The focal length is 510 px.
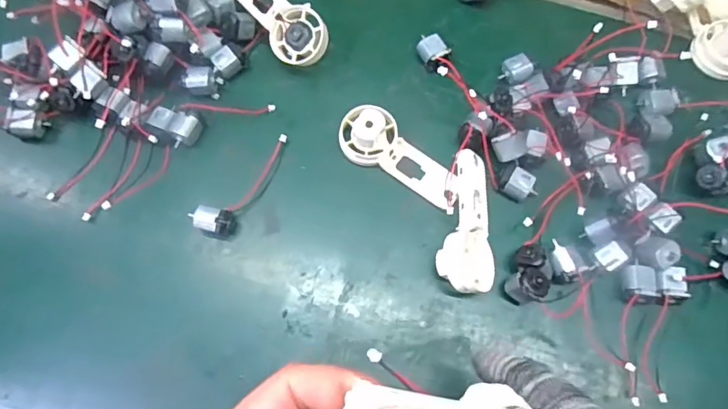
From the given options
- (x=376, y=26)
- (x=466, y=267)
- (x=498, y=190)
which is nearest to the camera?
(x=466, y=267)

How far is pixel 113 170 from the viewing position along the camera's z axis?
361 millimetres

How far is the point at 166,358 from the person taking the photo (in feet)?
1.07

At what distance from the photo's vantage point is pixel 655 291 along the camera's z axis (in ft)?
1.05

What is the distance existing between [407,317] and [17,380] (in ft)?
0.82

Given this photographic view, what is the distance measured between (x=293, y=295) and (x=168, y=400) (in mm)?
99

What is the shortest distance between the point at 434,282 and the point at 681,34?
254 mm

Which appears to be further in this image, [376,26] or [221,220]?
[376,26]

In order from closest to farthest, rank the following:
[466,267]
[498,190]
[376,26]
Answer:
[466,267] < [498,190] < [376,26]

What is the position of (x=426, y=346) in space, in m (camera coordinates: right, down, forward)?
(0.040, 0.090, 0.327)

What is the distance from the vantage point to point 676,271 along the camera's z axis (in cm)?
32.2

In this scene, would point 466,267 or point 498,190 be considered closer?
point 466,267

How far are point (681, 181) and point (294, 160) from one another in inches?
10.65

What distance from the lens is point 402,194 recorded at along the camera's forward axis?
1.169ft

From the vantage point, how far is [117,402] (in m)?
0.32

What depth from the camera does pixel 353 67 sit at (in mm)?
385

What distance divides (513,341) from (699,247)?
14.3 centimetres

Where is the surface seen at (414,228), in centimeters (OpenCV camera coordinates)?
(3.4, 1.6, 35.0)

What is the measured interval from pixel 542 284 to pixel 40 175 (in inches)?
13.60

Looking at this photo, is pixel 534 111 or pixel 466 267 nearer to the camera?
pixel 466 267

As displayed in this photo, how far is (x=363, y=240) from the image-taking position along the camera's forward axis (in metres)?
0.35

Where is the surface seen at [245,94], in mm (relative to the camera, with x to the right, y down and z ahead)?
(-87, -81, 376)

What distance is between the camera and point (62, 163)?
0.36 metres
